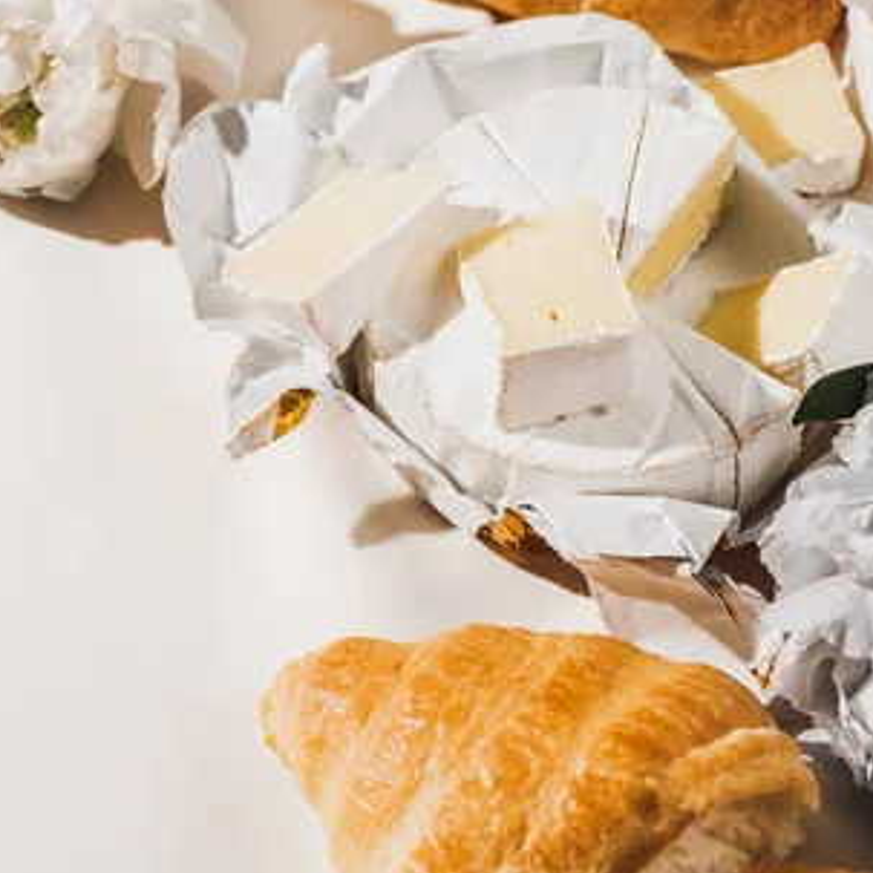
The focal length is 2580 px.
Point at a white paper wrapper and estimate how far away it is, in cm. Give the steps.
Position in the image: (445, 347)
Opposite edges: (214, 110), (750, 502)
Size in pixels = sqrt((750 - 214)^2 + (502 - 110)^2) = 664 px
Physical size ≈ 14.2 cm
Depth = focal length * physical size / size in pixels = 2580 * 14.2 / 664 = 55.2 cm
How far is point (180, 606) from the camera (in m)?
0.56
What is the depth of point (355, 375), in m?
0.56
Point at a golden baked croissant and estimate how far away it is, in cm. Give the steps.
Position in the image: (534, 764)
Opposite edges: (269, 741), (816, 793)
Size in pixels = sqrt((816 - 269)^2 + (793 - 741)^2) = 549 px
Physical size ≈ 10.0 cm
Depth = focal length * physical size / size in pixels = 2580 * 10.0 / 549 = 47.0 cm
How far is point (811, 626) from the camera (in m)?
0.47
